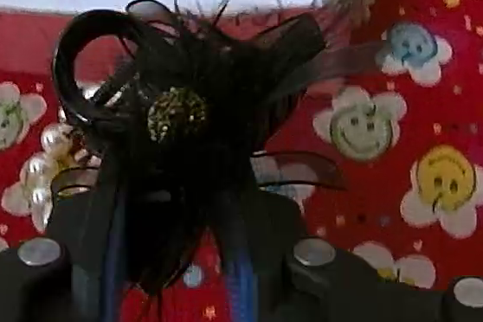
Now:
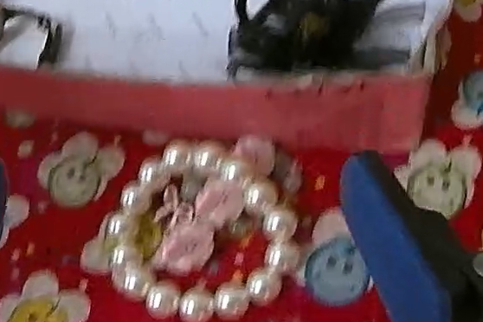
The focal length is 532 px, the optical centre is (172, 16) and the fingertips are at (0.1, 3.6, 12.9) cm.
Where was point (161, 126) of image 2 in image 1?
[82, 72]
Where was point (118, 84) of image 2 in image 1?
[41, 20]
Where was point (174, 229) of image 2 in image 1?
[93, 169]
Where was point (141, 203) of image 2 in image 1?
[61, 144]
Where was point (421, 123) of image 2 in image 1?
[344, 69]
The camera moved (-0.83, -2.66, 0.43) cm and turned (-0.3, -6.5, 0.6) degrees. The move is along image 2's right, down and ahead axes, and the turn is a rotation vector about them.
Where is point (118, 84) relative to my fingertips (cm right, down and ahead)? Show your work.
In image 1: (41, 20)
Lens distortion: small
Without the rotation = (41, 20) rotated by (0.3, 6.5, -0.6) degrees = (104, 18)
Shift in y = 18 − 84 = -66 px
Pixels from centre = 18 − 16 = 2 px
Depth = (focal length × move down − pixels from centre × move ahead) ÷ shift = (532 × (-2.66) − 2 × 0.43) ÷ (-66) = (-1415.12 − 0.86) ÷ (-66) = -1415.98 ÷ (-66) = 21.5 cm
Right of the camera = (x − centre x) × depth ÷ focal length = (118 − 172) × 21.5 ÷ 532 = -2.2 cm
Down from the camera = (y − centre y) × depth ÷ focal length = (84 − 16) × 21.5 ÷ 532 = 2.7 cm
Offset = (right, down, depth) − fingertips = (-2.2, 2.7, 21.5) − (0.1, 3.6, 12.9) = (-2.3, -0.9, 8.6) cm
Is that point where the fingertips would close? no
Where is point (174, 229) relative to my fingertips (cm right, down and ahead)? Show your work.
In image 1: (93, 169)
Lens distortion: too large to triangulate
Estimated depth ≈ 20.0 cm
Right of the camera ≈ 0.1 cm
Down from the camera ≈ 8.5 cm
Offset = (right, down, depth) − fingertips = (0.1, 8.5, 20.0) − (0.1, 3.6, 12.9) = (0.0, 4.9, 7.1) cm
Is that point where the fingertips would close? no
